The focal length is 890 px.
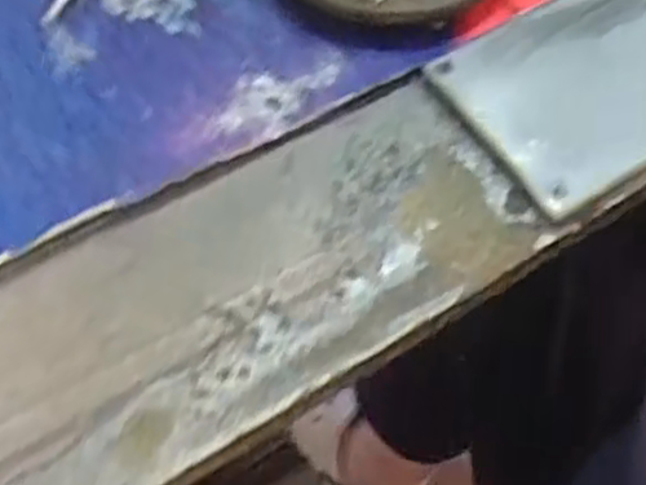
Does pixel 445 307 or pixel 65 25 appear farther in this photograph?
pixel 65 25

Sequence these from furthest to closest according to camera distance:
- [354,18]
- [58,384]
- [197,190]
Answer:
[354,18] → [197,190] → [58,384]

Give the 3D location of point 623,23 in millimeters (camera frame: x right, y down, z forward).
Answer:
(137, -99, 396)

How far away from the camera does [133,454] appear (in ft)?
0.99

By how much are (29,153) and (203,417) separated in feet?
0.48

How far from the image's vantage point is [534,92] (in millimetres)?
370

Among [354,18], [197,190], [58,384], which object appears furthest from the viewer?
[354,18]

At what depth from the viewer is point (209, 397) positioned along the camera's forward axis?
0.31 meters

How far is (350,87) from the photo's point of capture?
0.39m

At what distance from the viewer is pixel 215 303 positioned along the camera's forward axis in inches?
13.18

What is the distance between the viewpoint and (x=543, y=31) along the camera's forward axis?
39.0 cm

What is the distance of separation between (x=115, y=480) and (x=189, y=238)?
98 millimetres

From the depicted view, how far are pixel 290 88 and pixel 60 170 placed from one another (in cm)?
10.2

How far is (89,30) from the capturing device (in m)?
0.42

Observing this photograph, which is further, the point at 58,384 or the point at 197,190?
the point at 197,190

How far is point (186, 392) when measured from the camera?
0.32 m

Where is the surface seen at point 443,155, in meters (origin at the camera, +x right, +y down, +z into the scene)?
(0.051, -0.036, 0.368)

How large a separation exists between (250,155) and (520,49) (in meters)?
0.13

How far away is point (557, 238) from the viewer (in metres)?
0.34

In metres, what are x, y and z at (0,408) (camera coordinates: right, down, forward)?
(-0.111, 0.057, 0.315)

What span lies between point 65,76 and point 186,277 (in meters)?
0.12

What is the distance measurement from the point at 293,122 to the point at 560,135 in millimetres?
112
